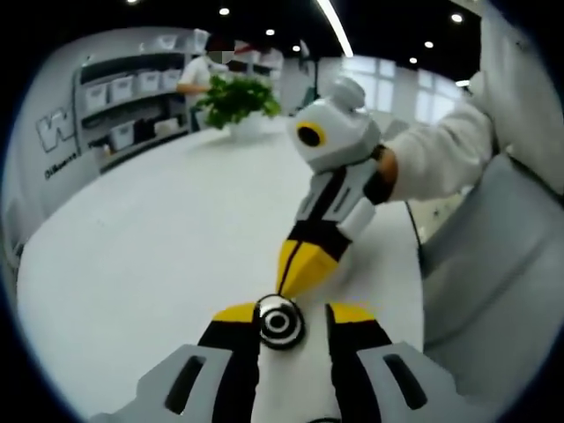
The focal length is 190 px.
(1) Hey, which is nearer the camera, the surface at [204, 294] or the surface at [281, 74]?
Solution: the surface at [204, 294]
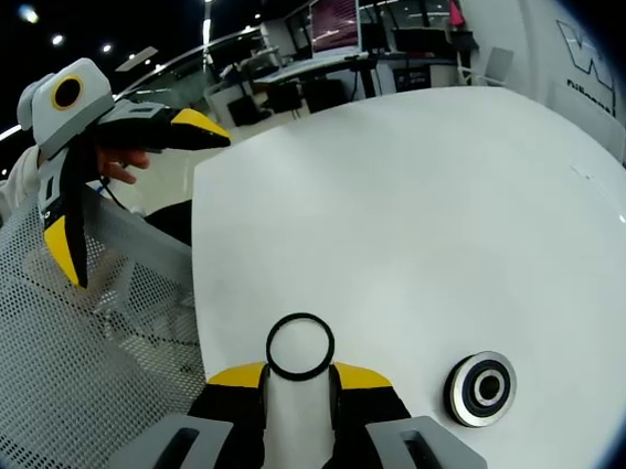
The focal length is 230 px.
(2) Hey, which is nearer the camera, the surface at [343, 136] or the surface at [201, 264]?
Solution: the surface at [201, 264]
